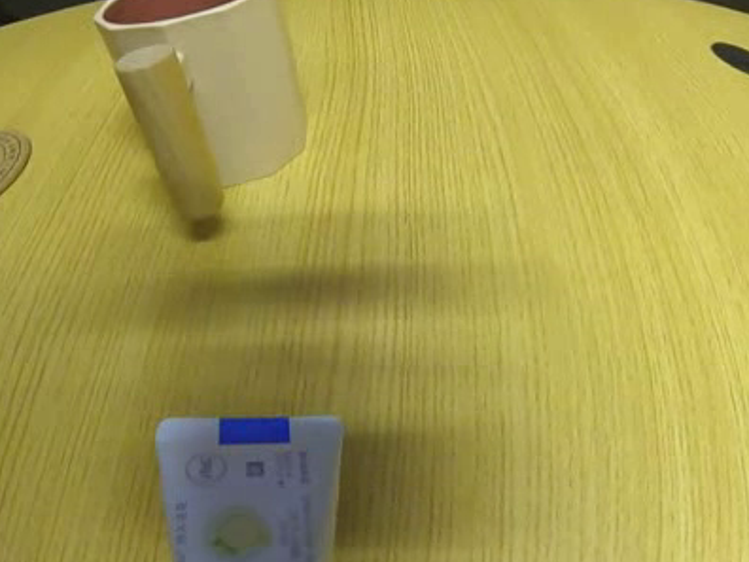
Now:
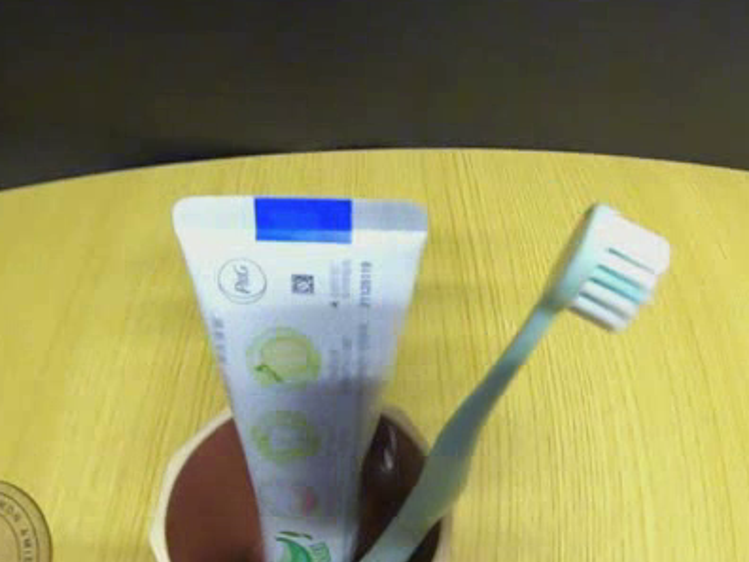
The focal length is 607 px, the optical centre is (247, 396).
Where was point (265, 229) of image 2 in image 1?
moved
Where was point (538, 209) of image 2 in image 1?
out of view
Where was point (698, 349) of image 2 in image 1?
[524, 49]
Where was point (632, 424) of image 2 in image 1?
[462, 75]
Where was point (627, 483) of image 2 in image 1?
[456, 98]
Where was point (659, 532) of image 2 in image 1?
[486, 120]
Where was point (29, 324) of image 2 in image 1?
[30, 80]
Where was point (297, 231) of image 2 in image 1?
moved
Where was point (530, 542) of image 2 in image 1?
[377, 121]
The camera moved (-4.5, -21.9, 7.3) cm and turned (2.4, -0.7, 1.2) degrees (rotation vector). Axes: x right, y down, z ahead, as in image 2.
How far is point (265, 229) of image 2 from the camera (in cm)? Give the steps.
Match in image 1: it moved, so can't triangulate
Depth ~ 11.9 cm
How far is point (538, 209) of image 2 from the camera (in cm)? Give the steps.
Match in image 1: out of view, so can't triangulate
Depth ~ 30.8 cm
